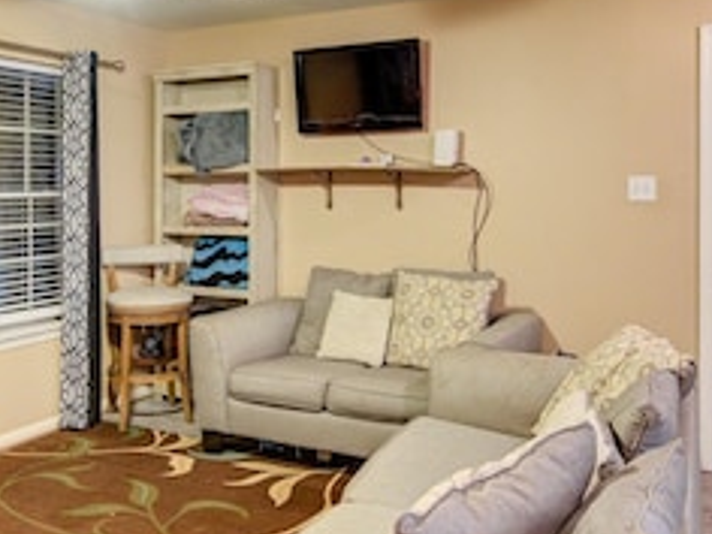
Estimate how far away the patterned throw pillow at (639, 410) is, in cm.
194.0
